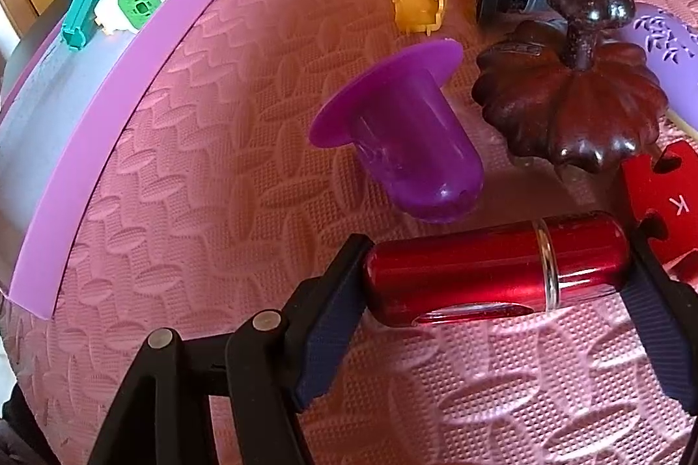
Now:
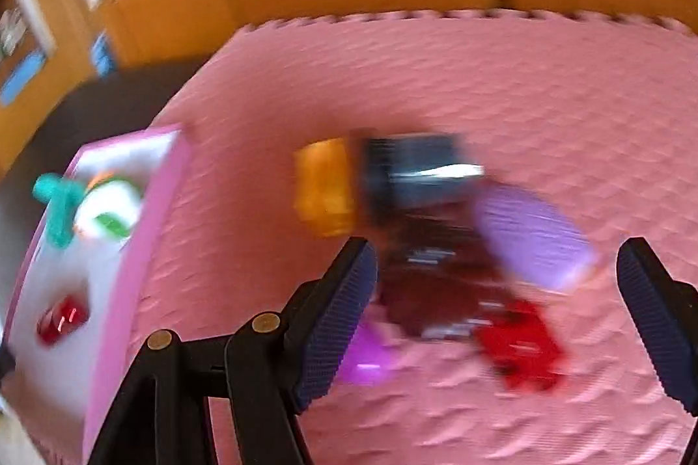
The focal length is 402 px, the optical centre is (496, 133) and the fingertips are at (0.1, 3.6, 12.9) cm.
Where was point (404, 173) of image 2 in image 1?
out of view
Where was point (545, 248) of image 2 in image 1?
out of view
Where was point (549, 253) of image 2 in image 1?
out of view
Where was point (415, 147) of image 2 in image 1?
out of view
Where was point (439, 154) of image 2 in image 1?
out of view
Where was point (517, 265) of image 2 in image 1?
[672, 91]
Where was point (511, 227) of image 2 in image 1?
[668, 43]
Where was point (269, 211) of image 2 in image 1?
[334, 5]
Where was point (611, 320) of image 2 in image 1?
out of view
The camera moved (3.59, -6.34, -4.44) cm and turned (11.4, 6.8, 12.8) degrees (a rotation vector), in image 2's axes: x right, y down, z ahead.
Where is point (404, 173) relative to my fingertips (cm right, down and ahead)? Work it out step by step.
Same point in image 1: out of view, so can't triangulate
Estimated depth: about 21.2 cm
Right of the camera: about -5.0 cm
Down from the camera: about 2.2 cm
From the fingertips = (right, down, depth) - fingertips = (-5.0, 2.2, 21.2) - (0.1, 3.6, 12.9) = (-5.1, -1.4, 8.3) cm
Would closing now pinch that exact spot? no
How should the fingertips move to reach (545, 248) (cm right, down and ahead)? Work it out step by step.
Same point in image 1: out of view, so can't triangulate
Estimated depth: about 19.0 cm
Right of the camera: about 2.4 cm
Down from the camera: about 5.6 cm
From the fingertips = (right, down, depth) - fingertips = (2.4, 5.6, 19.0) - (0.1, 3.6, 12.9) = (2.3, 2.0, 6.1) cm
Would closing now pinch that exact spot? no
